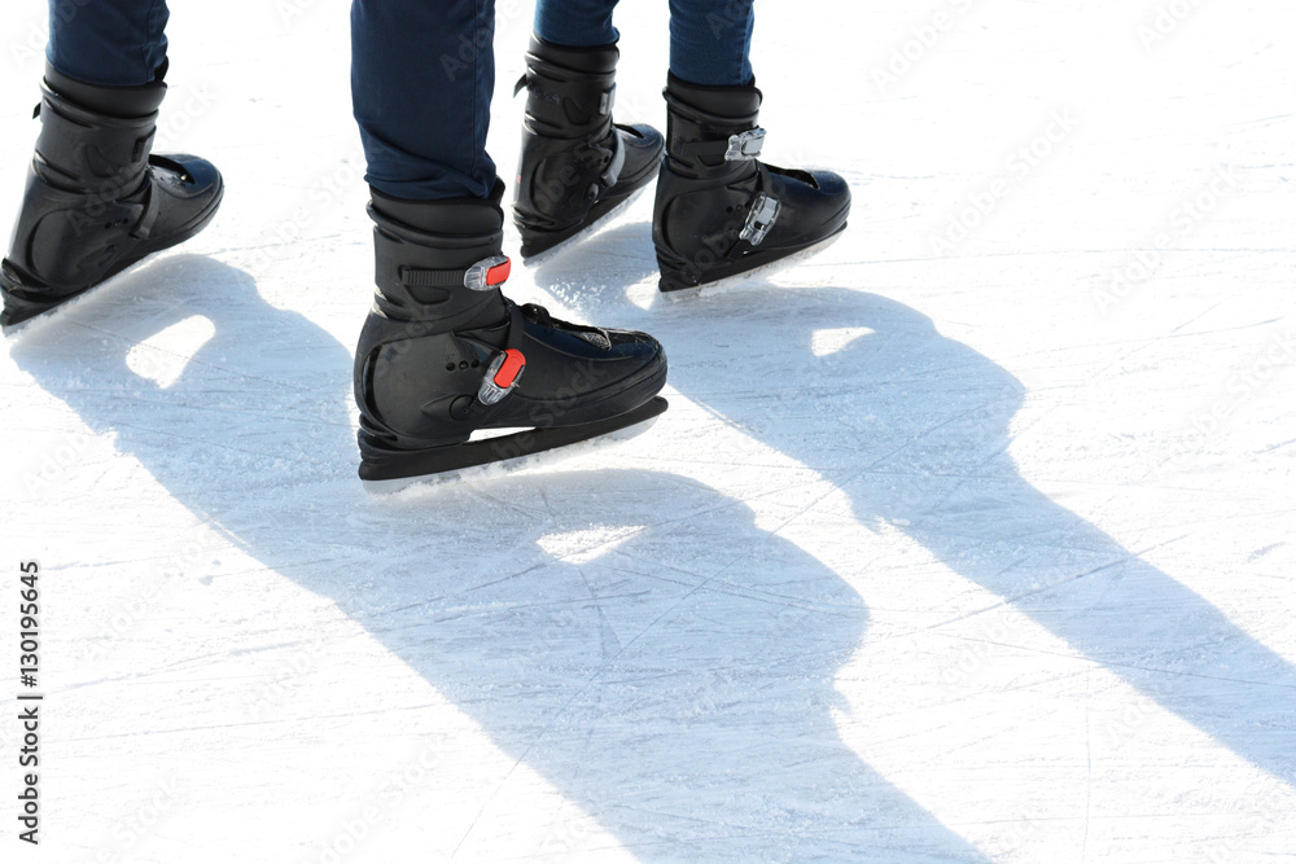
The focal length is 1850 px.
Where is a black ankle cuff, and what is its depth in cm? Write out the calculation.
Pixel: (445, 211)
Endpoints: (373, 207), (503, 214)
Span in the image = √((503 − 373)² + (214 − 207)²) = 130 px
Physical span ≈ 11.2 cm
Distance = focal length × physical span / span in the image = 1850 × 11.2 / 130 = 159.4 cm
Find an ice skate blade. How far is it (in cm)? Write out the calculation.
Pixel: (535, 451)
Endpoints: (370, 492), (665, 409)
Span in the image = √((665 − 370)² + (492 − 409)²) = 306 px
Physical span ≈ 29.1 cm
Distance = focal length × physical span / span in the image = 1850 × 29.1 / 306 = 175.9 cm
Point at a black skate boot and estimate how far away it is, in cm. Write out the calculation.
Pixel: (477, 352)
Endpoints: (376, 295), (614, 430)
Span in the image = √((614 − 376)² + (430 − 295)²) = 274 px
Physical span ≈ 24.9 cm
Distance = focal length × physical span / span in the image = 1850 × 24.9 / 274 = 168.1 cm
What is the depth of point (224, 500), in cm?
170.3
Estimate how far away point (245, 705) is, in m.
1.50
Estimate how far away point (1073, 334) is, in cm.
197.7
